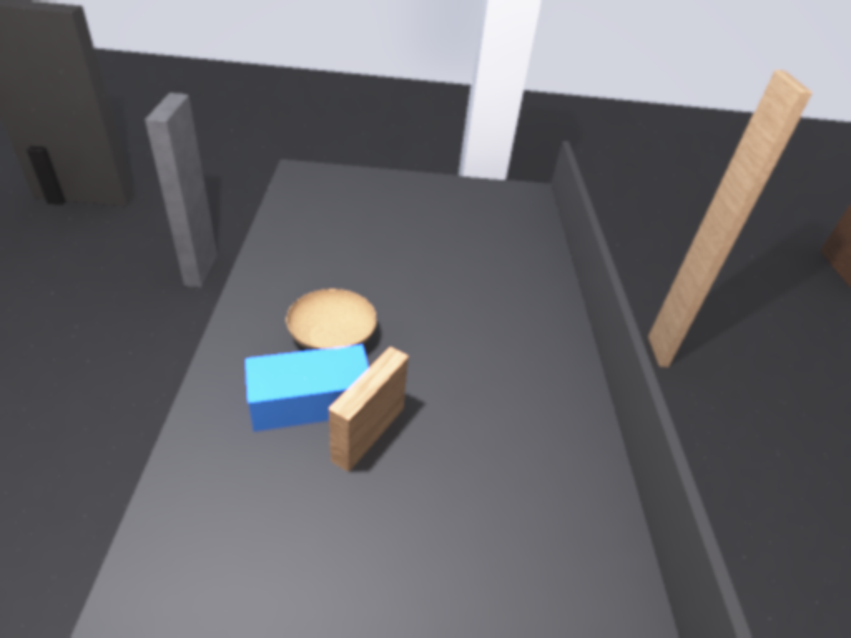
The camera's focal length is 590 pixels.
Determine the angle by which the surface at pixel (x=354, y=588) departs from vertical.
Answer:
90 degrees
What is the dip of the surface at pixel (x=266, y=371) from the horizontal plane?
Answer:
0 degrees
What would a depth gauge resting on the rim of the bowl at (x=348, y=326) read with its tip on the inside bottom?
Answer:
5.5 cm
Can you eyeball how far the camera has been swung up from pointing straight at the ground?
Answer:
48 degrees
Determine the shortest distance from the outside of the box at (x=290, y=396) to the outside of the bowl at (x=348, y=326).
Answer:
2.9 cm
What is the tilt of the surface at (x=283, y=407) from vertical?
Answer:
0 degrees
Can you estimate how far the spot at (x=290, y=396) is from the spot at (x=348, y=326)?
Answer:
30.9 cm
